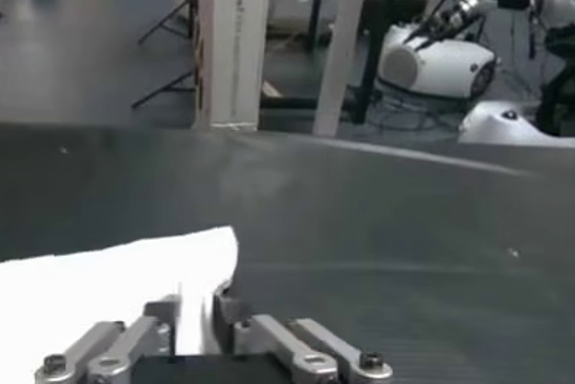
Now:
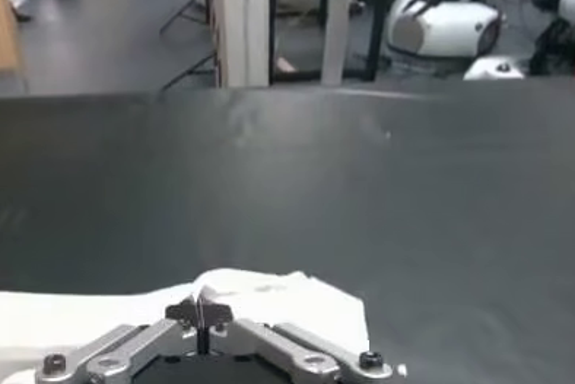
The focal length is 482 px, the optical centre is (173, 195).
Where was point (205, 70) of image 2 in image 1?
[183, 88]
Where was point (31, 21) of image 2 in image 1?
[1, 18]
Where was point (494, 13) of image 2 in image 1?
[490, 55]
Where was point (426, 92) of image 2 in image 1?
[541, 171]
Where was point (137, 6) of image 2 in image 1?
[117, 14]
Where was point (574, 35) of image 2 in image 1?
out of view
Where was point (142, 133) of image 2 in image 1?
[60, 210]
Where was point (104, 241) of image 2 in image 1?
out of view
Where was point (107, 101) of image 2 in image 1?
[16, 140]
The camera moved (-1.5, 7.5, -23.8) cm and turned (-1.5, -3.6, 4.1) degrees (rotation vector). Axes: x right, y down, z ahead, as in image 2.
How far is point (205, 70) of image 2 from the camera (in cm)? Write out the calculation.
In image 1: (183, 88)
Lens distortion: small
With the camera's turn undone = (183, 88) rotated by (1.5, 3.6, -4.1) degrees = (205, 73)
Disparity in y = 73 − 70 = 3 px, too small to triangulate
Depth by eye ≈ 261.9 cm
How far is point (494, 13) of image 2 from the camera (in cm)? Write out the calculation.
In image 1: (490, 55)
Lens distortion: small
With the camera's turn undone = (490, 55) rotated by (1.5, 3.6, -4.1) degrees = (526, 10)
Disparity in x = 526 − 494 = 32 px
Pixels from centre = 526 − 173 = 353 px
Depth = (focal length × move right − pixels from centre × move ahead) / disparity = (482 × (-1.5) − 353 × (-23.8)) / 32 = (-723 − (-8401.4)) / 32 = 7678.4 / 32 = 239.9 cm
